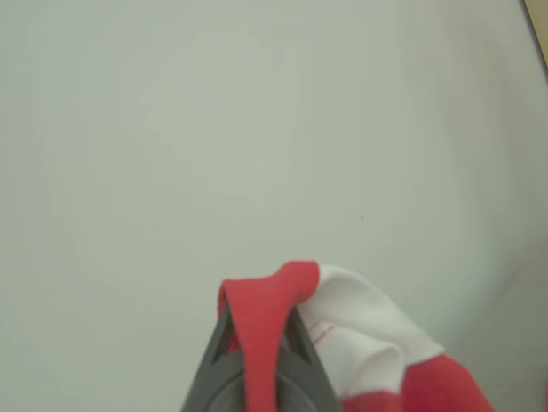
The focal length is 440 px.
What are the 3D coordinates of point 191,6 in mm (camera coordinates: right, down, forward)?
(-155, -371, 860)

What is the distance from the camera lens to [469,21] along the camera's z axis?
140.7 centimetres

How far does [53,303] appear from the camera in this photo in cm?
62.5

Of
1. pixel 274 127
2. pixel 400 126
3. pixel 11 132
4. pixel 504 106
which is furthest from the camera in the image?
pixel 504 106

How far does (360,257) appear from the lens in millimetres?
992

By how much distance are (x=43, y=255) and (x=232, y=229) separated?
1.074 feet

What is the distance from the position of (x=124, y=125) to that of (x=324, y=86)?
1.570ft

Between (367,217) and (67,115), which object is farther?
(367,217)

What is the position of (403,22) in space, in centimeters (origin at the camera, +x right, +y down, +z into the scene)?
(35.0, -49.1, 124.0)

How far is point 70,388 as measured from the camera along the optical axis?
2.002ft

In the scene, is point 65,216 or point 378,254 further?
point 378,254

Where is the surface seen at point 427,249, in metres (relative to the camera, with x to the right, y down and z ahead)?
(0.402, 0.115, 1.131)

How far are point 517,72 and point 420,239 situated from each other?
78.0 centimetres

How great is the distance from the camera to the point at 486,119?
1402mm

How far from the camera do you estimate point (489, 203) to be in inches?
52.33

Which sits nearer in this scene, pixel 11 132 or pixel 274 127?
pixel 11 132

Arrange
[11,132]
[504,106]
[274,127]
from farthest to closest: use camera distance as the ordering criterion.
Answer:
[504,106], [274,127], [11,132]

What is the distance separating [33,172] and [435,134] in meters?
1.003

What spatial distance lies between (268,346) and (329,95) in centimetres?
99.8

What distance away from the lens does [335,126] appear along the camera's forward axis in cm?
102.1

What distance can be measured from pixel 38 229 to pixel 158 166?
0.222 metres

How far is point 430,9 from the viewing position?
1331 millimetres

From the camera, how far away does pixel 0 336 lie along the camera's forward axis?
0.577 m
